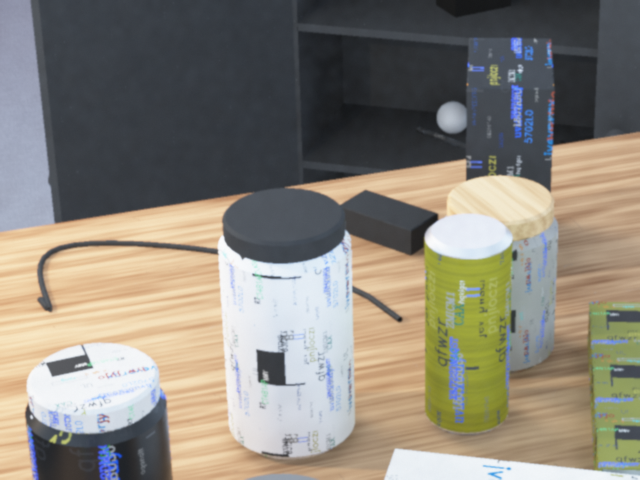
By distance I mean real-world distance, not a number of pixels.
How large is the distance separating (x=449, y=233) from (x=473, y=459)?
5.40 inches

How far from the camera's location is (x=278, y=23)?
2141 mm

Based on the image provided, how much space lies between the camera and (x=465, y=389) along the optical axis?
114.2cm

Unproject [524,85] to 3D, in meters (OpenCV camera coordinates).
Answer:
(0.141, -0.107, 1.274)

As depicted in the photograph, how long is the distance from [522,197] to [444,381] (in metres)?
0.138

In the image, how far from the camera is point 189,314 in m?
1.307

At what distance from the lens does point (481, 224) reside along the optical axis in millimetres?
1127

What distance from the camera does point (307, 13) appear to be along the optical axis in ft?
7.169

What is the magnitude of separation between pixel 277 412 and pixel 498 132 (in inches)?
11.25

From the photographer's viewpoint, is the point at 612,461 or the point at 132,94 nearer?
the point at 612,461

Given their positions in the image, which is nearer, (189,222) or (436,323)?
(436,323)

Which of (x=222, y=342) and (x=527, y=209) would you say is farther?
(x=222, y=342)

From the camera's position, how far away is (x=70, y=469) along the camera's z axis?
96.6 centimetres

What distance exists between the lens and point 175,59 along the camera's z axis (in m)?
2.041

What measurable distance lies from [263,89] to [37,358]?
942mm

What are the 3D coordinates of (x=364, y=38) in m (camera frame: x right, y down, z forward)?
(0.056, -0.255, 2.339)

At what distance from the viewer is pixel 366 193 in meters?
1.417

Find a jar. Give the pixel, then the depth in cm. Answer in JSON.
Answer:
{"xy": [98, 416], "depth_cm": 95.3}
